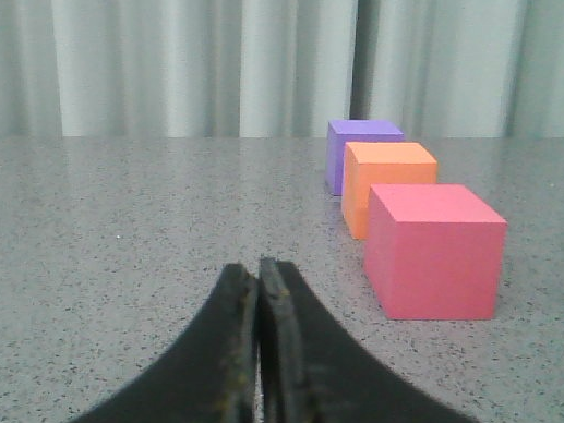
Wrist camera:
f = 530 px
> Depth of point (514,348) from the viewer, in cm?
Approx. 29.3 centimeters
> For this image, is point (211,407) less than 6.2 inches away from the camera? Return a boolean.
True
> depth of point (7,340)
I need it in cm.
Approx. 28.1 centimeters
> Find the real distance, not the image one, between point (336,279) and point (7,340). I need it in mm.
Approx. 195 millimeters
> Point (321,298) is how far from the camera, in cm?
Approx. 33.1 centimeters
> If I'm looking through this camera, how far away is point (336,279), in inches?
Approx. 13.9 inches
